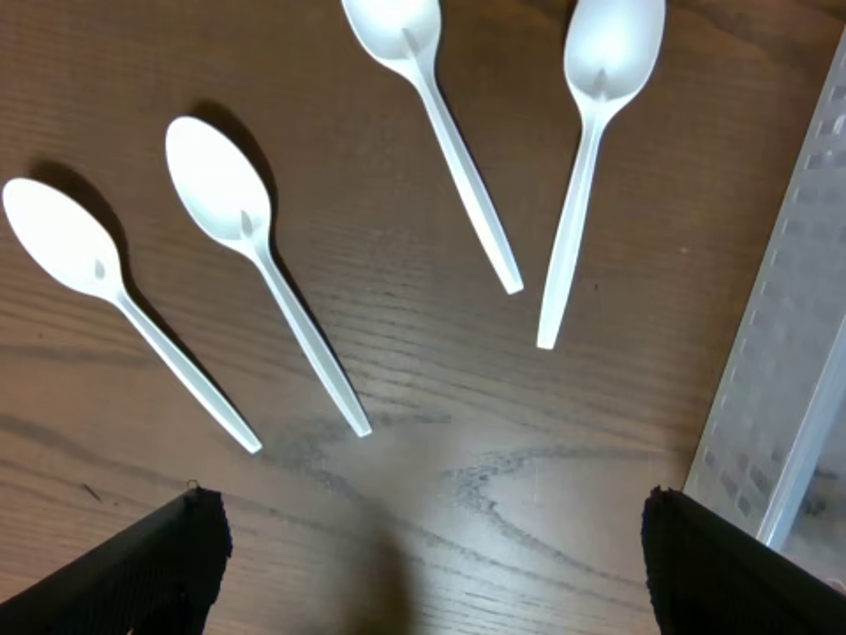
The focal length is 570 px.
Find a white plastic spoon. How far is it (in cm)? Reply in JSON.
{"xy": [67, 244], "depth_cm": 26.8}
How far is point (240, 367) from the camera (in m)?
0.286
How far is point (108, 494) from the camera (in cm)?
30.9
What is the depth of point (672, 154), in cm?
24.8
